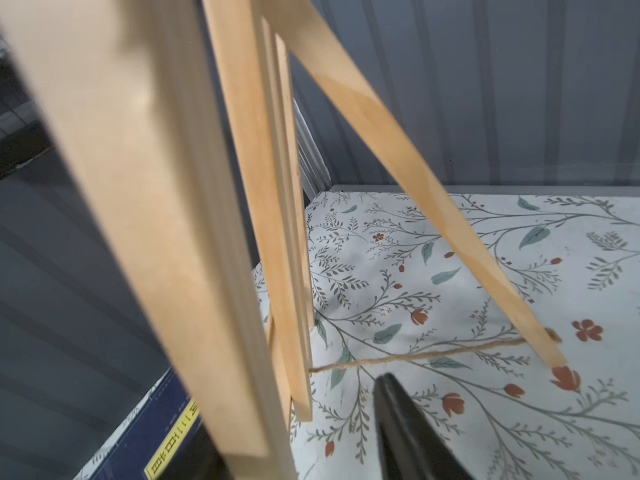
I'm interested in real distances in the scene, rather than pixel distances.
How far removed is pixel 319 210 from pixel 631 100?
1.237ft

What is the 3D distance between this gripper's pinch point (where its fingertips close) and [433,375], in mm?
162

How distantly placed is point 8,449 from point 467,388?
0.50 meters

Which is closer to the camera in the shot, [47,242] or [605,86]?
[605,86]

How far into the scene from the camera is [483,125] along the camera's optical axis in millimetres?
316

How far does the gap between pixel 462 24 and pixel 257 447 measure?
354mm

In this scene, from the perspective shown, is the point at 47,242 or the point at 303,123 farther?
the point at 303,123

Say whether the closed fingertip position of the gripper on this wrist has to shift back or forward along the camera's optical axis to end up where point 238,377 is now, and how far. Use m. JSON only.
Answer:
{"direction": "back", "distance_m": 0.049}

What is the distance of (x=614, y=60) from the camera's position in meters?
0.22

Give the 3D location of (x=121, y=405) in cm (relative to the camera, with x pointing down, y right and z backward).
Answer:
(21.8, -28.1, -38.1)

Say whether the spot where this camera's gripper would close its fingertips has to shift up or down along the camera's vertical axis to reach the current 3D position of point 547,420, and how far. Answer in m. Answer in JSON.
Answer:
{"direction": "down", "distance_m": 0.057}

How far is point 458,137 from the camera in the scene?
1.125 ft

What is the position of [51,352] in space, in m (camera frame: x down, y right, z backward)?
(0.127, -0.325, -0.322)

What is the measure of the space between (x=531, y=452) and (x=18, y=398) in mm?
501

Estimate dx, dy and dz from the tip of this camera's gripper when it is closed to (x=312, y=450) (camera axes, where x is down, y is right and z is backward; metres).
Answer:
(0.111, -0.006, -0.126)

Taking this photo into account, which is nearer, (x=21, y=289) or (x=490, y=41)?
(x=490, y=41)

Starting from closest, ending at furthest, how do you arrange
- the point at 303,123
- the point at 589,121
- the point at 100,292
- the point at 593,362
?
the point at 593,362
the point at 589,121
the point at 100,292
the point at 303,123

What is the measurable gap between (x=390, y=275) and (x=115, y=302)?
36.2 cm

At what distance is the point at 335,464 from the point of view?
0.21m

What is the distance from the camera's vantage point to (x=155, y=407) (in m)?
0.32

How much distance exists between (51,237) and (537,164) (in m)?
0.57

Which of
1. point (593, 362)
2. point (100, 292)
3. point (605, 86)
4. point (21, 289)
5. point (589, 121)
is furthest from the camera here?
point (100, 292)

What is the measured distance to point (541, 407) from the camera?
0.18 meters

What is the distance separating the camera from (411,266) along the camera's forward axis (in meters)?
0.30

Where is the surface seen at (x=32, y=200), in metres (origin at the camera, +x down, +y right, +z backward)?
(-0.041, -0.320, -0.294)

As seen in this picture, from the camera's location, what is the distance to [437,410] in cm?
20.2

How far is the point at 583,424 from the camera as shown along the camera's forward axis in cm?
16.5
